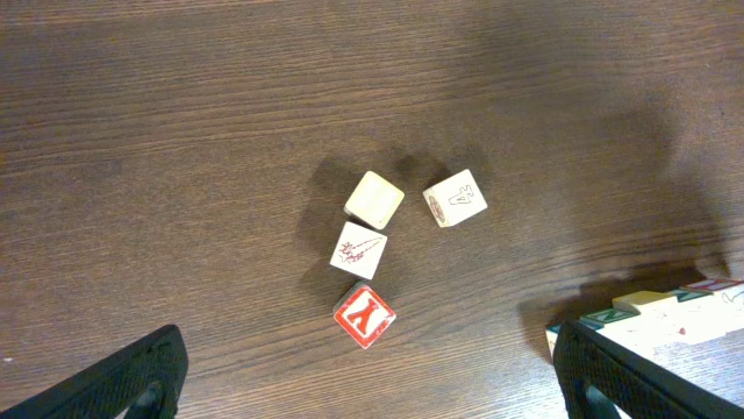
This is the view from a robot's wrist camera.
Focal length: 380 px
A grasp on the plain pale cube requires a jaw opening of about 1.2 inches.
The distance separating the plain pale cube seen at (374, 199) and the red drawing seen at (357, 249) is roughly 1.4 inches.
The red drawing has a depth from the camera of 9.8 inches.
